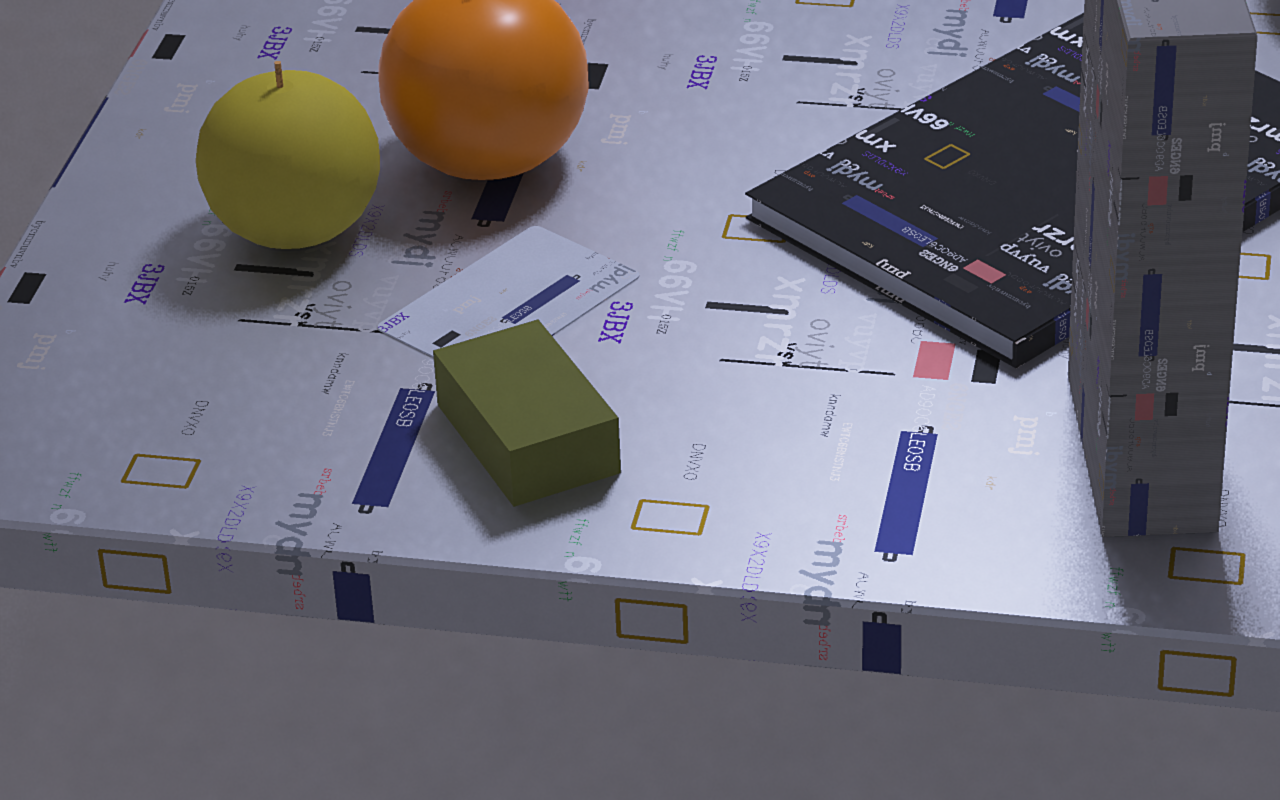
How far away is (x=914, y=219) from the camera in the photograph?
1.298 meters

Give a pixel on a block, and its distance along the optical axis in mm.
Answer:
[527, 412], 1188 mm

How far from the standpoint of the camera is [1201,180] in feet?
3.539

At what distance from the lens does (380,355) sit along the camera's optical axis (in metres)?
1.259

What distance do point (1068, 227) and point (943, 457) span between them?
0.441 ft

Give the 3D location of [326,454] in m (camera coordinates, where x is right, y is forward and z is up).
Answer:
(-0.108, 1.212, -0.019)

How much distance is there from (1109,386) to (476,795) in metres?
1.095

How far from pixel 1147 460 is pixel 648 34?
377 mm

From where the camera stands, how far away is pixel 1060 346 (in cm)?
124.9

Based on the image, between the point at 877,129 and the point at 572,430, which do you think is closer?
the point at 572,430

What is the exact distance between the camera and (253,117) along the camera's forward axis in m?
1.281

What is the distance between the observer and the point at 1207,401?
1.128 metres

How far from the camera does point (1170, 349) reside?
3.660 ft

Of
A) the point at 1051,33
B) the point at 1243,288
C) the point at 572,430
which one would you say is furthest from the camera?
the point at 1051,33

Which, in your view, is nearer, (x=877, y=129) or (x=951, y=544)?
(x=951, y=544)

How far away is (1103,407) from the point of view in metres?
1.141

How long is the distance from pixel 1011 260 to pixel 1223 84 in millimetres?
223

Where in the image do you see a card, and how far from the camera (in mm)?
(511,292), 1287 mm

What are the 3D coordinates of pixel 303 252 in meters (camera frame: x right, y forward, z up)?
(-0.126, 1.315, 0.055)
